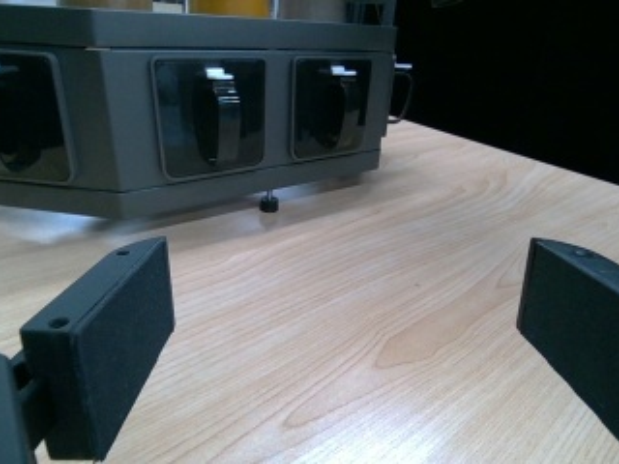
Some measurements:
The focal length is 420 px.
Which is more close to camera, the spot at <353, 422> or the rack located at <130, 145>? The spot at <353, 422>.
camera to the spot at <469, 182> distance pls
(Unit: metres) About 0.463 m.
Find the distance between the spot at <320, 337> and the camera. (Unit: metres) About 0.217 m.
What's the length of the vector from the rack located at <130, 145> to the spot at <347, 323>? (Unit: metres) About 0.170 m.
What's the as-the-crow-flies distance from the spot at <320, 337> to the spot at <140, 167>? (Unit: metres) About 0.158 m.
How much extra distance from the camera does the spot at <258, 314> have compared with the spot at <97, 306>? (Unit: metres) About 0.160 m.
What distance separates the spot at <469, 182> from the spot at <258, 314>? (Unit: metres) About 0.325 m.
